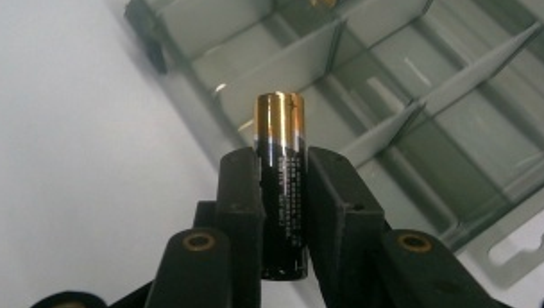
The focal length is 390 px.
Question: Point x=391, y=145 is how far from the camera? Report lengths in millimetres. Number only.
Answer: 186

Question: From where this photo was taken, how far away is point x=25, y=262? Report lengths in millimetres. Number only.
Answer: 169

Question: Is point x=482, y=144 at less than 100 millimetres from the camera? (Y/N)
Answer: N

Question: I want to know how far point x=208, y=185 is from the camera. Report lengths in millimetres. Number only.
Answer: 183

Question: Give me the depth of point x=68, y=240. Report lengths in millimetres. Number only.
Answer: 173

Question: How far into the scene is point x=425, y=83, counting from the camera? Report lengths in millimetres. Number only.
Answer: 202

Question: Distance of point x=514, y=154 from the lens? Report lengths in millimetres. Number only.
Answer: 187

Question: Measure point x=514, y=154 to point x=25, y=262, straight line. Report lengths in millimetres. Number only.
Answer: 231

